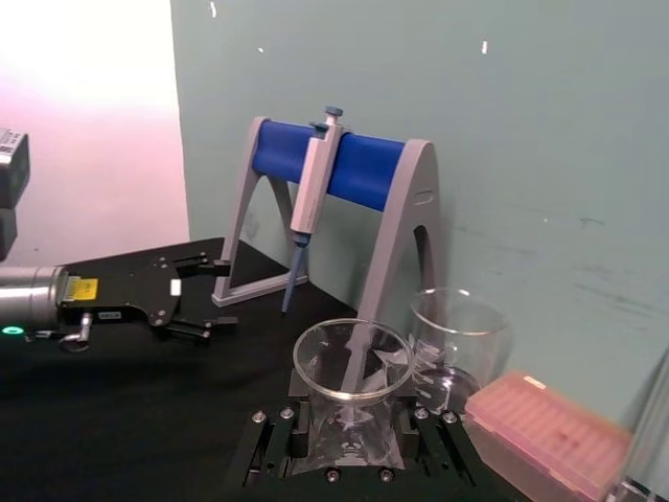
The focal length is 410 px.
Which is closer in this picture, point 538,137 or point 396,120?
point 538,137

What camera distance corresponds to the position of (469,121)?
16.63 inches

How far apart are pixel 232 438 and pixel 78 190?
788mm

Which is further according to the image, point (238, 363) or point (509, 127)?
point (238, 363)

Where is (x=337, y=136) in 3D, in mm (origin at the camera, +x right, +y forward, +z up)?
(5, 432, 121)

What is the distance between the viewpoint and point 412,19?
17.76 inches

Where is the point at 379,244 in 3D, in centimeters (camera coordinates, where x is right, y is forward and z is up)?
(4.5, 39.0, 0.7)

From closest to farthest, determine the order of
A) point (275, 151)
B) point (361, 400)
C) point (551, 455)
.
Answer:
point (361, 400), point (551, 455), point (275, 151)

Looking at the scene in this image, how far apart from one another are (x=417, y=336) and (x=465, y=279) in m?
0.110

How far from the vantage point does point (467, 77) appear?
0.415 meters

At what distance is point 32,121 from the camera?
0.834 m

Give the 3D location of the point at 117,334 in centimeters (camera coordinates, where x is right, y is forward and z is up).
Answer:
(-27.6, 52.7, -10.7)

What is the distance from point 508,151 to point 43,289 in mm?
434

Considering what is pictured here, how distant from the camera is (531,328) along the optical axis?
0.416m

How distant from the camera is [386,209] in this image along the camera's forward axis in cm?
38.5

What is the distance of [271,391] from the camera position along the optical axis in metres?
0.445

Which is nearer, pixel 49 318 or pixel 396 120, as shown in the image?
pixel 49 318

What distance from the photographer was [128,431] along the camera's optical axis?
15.00 inches

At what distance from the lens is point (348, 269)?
630 mm

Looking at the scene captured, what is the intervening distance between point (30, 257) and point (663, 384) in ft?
3.650

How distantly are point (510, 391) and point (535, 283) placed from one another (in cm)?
10.7

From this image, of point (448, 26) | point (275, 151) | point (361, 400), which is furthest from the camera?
point (275, 151)

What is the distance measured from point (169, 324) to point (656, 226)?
0.407 metres
